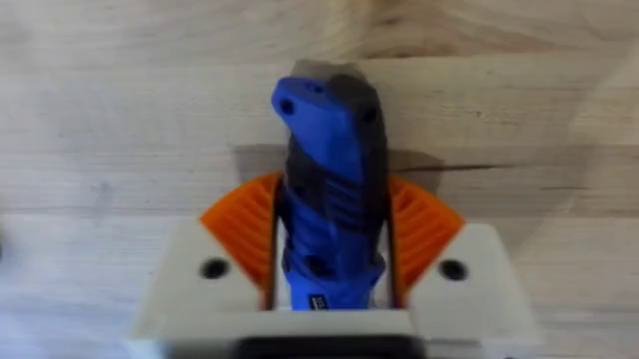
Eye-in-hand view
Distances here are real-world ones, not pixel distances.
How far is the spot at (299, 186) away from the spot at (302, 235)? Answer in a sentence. A string stretched from the spot at (299, 186) to the spot at (302, 235) would measure 2.4 centimetres.
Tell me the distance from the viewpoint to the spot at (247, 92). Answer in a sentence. The distance between the lens and the spot at (247, 92) is 17.8 centimetres.
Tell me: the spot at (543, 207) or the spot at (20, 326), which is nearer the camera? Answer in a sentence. Of the spot at (543, 207) and the spot at (20, 326), nearest the camera position is the spot at (543, 207).
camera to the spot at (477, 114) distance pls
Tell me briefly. The spot at (477, 114) sits 17.3 centimetres from the camera.
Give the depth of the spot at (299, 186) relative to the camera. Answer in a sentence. From the lens, the spot at (299, 186) is about 17.1 centimetres away.
